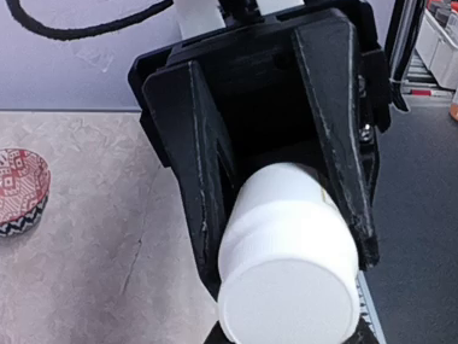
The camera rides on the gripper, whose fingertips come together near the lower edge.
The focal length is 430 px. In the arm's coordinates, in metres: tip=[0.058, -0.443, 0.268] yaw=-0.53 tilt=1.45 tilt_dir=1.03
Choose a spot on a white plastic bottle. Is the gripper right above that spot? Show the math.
White plastic bottle: pixel (288, 299)
Going straight down, the gripper lands at: (288, 333)
Offset right in the picture: about -0.003 m
Offset up in the picture: about -0.005 m (as if seen from straight overhead; perspective puts the point's pixel above the landing spot)
Picture right, in the arm's axes = (cos(yaw), sin(yaw)) = (cos(-0.53), sin(-0.53)) = (0.863, -0.506)
Picture up, in the arm's axes = (-sin(yaw), cos(yaw)) = (0.506, 0.863)
Move = offset right * picture right + offset up * picture up = -0.003 * (0.863, -0.506) + (-0.005) * (0.506, 0.863) = (-0.005, -0.003) m
New position = tip + move = (0.058, -0.443) + (-0.005, -0.003) = (0.053, -0.446) m
Distance to move = sqrt((-0.005)^2 + (-0.003)^2) = 0.006 m
Lined up (within 0.02 m)? 0.006 < 0.02, so yes
